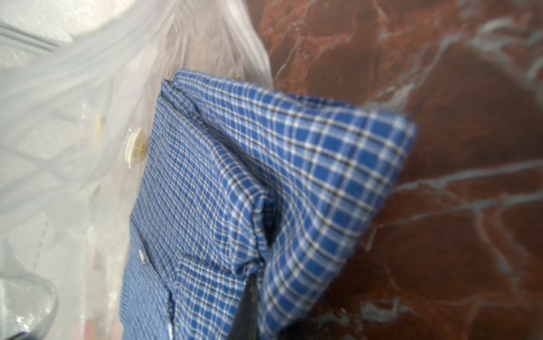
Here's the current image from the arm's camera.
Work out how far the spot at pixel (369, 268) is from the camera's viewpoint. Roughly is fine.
About 7 cm.
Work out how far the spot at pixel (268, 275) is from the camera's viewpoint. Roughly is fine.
About 7 cm.
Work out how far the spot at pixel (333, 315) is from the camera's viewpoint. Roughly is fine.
About 8 cm.
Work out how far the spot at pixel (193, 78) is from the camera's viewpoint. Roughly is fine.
About 12 cm.
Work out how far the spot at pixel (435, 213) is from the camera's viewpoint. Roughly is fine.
About 6 cm.
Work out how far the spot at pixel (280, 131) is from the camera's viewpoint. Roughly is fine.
About 7 cm.
